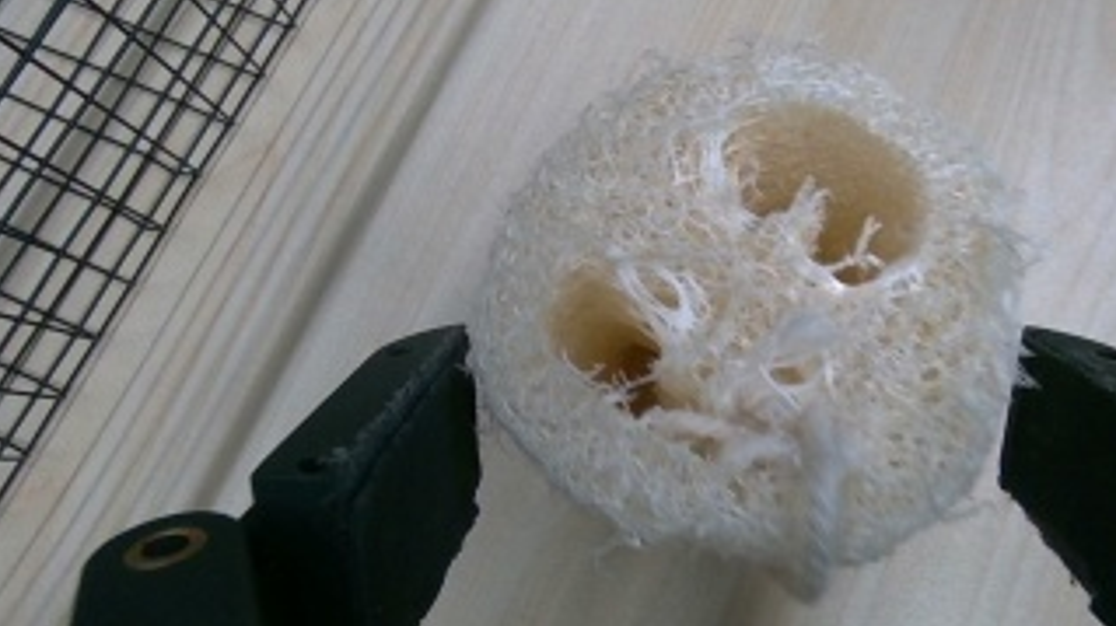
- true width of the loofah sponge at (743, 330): 0.058 metres
